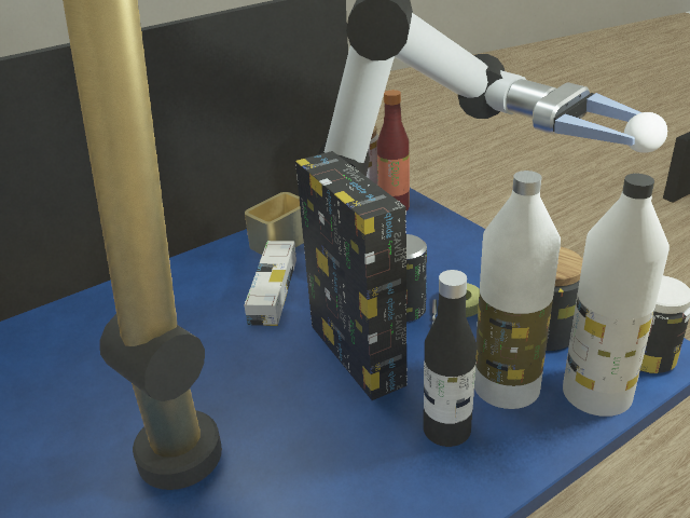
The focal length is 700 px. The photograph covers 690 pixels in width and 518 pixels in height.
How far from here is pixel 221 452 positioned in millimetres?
860

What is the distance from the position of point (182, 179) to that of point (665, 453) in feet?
4.600

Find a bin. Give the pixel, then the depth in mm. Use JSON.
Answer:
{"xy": [276, 228], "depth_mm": 1203}

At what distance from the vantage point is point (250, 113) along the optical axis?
4.552 feet

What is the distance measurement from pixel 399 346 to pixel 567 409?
23.0cm

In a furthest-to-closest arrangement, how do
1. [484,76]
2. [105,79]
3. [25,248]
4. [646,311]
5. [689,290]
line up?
1. [25,248]
2. [484,76]
3. [689,290]
4. [646,311]
5. [105,79]

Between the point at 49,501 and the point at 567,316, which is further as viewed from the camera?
the point at 567,316

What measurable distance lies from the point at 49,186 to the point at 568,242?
2.013 metres

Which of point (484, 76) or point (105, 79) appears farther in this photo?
point (484, 76)

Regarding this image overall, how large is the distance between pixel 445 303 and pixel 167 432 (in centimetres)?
34.7

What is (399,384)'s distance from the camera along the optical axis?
3.074 ft

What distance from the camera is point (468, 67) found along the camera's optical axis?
42.74 inches

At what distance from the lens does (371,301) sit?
2.752 feet

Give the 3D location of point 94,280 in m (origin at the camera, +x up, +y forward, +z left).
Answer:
(-0.041, 1.344, 0.483)

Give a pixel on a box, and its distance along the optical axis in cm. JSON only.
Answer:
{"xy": [356, 270], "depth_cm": 83.8}

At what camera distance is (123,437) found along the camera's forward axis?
895mm

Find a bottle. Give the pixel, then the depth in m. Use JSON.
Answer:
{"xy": [515, 297], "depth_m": 0.805}

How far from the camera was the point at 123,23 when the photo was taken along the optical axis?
582 mm

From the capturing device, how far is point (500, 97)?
1127 millimetres

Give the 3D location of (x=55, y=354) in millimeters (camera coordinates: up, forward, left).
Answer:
(-142, 1041, 432)
